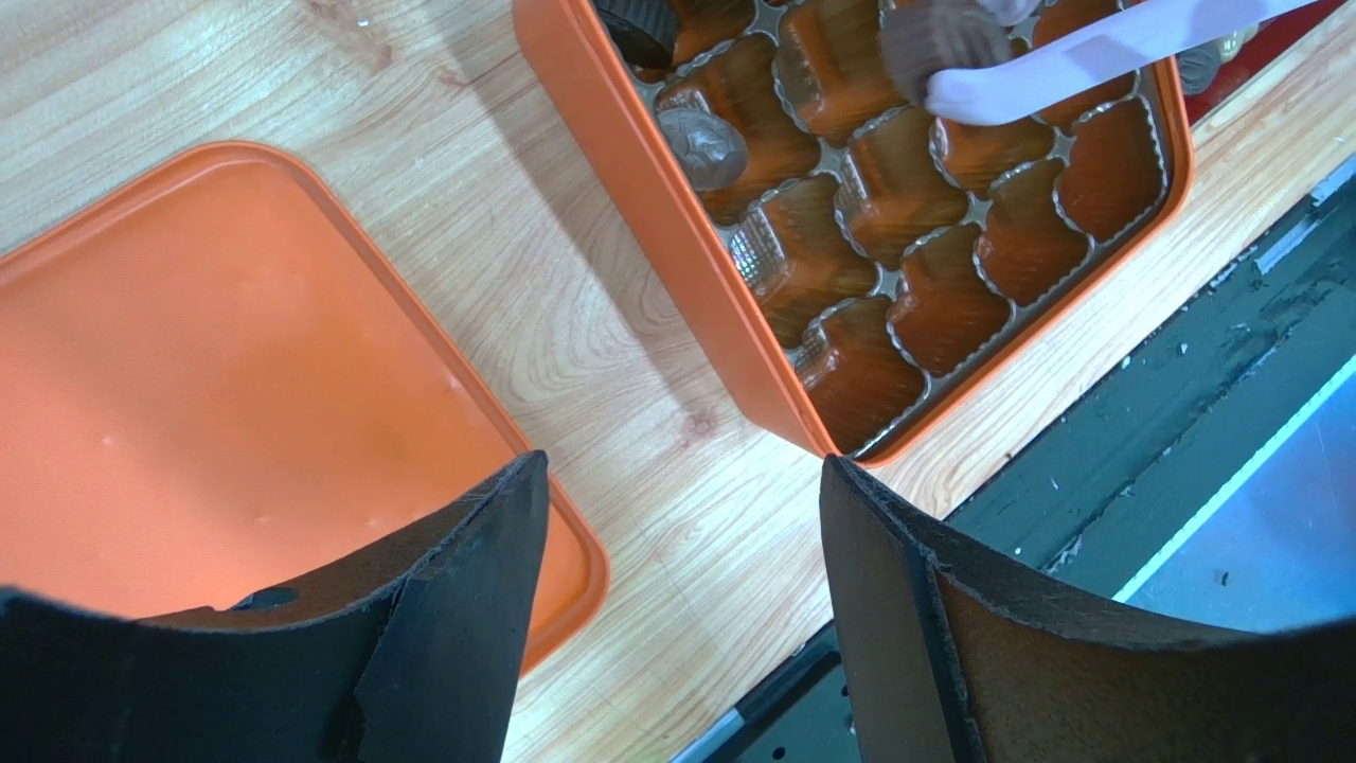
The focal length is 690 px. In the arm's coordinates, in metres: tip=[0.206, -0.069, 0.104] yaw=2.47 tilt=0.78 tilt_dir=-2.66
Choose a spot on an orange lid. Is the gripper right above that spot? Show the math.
Orange lid: at (207, 366)
Where the gripper would land: (580, 395)
Error right in the image ≈ -0.108 m
Error up in the image ≈ 0.016 m
Image right, in the arm's axes = (cos(yaw), sin(yaw)) = (cos(2.47), sin(2.47)) = (-0.783, 0.622)
Image up, in the arm's axes = (-sin(yaw), cos(yaw)) = (-0.622, -0.783)
Move = error right × image right + error up × image up = -0.108 × (-0.783, 0.622) + 0.016 × (-0.622, -0.783) = (0.075, -0.080) m
Target = tip + move = (0.206, -0.069) + (0.075, -0.080) = (0.281, -0.149) m
Length of the move = √(0.075² + (-0.080)²) = 0.110 m
Lined up (within 0.02 m)? 0.110 ≥ 0.02, so no
